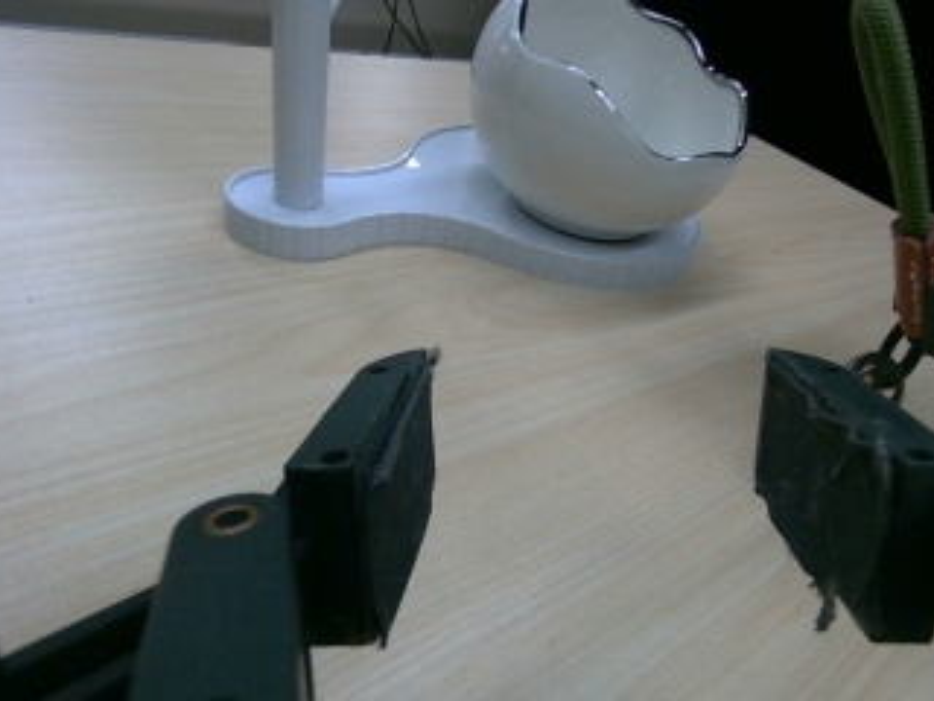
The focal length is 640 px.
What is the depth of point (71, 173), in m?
0.267
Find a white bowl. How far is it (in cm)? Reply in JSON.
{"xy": [605, 112], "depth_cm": 24.7}
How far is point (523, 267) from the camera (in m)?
0.295
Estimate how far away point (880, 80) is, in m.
0.176
